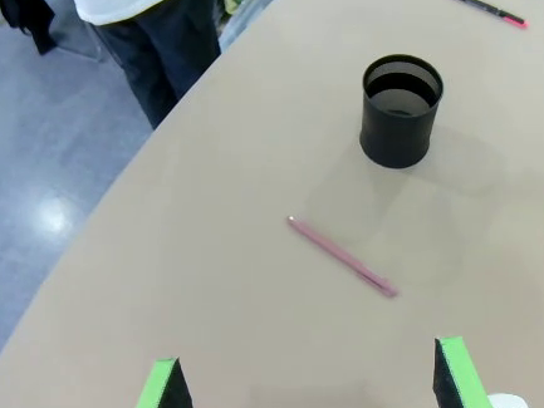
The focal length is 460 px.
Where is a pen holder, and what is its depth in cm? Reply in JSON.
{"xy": [403, 87], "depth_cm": 48.2}
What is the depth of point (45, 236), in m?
1.63
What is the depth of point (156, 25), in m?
0.90
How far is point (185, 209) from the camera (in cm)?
51.5
